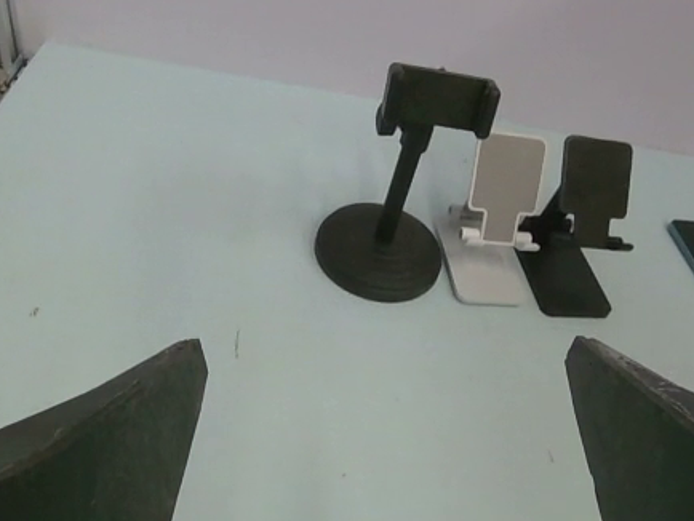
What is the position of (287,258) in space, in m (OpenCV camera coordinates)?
(-0.049, -0.002, 0.527)

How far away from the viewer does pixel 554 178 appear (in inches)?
27.74

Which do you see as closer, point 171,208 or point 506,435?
point 506,435

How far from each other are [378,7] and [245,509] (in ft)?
1.722

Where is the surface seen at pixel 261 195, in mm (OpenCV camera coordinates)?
(-77, -59, 577)

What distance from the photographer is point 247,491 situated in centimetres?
37.8

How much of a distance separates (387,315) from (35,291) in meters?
0.257

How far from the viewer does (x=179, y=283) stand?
48.4 centimetres

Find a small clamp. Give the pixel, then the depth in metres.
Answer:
(438, 101), 0.408 metres

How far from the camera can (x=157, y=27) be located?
685mm

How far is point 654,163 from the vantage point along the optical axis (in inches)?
30.56

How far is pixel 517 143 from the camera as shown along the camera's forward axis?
510 mm

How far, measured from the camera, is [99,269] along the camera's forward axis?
1.575 feet

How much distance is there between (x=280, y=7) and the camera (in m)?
0.671

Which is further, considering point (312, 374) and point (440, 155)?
point (440, 155)

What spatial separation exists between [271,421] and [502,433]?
165 mm

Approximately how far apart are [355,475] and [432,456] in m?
0.056

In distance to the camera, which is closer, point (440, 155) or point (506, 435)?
point (506, 435)
